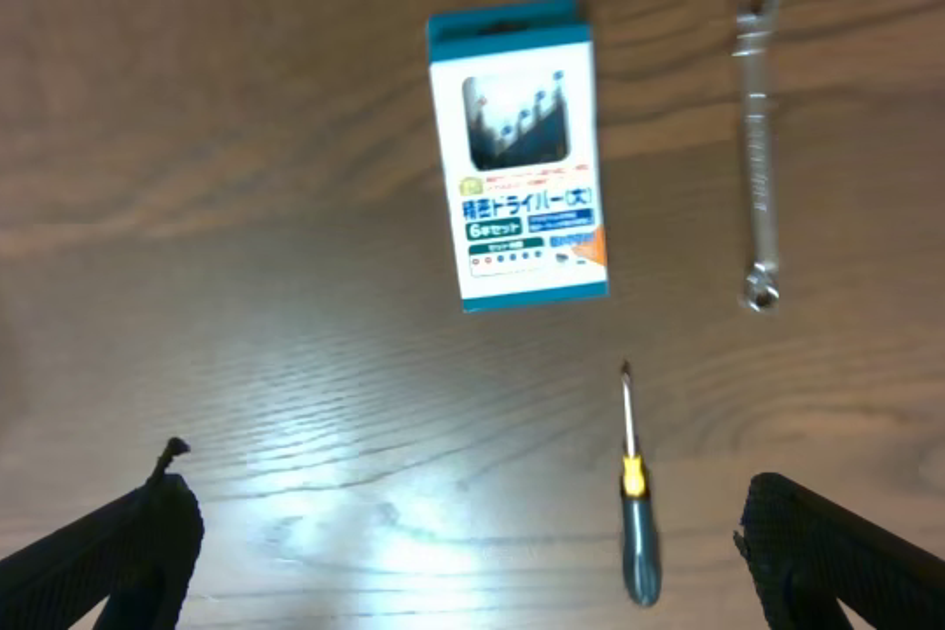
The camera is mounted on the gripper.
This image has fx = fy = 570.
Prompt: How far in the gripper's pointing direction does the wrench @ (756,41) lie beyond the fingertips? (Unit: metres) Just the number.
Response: 0.244

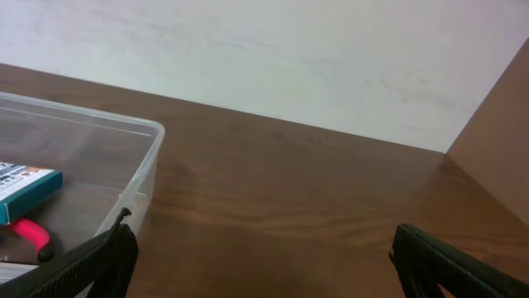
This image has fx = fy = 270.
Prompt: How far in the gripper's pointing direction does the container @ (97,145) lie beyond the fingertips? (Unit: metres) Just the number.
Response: 0.200

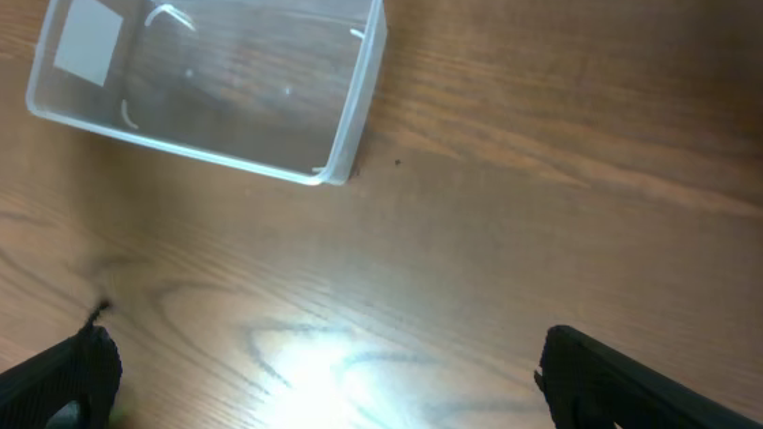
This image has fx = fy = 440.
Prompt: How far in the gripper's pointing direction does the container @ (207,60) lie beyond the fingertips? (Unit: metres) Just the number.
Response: 0.427

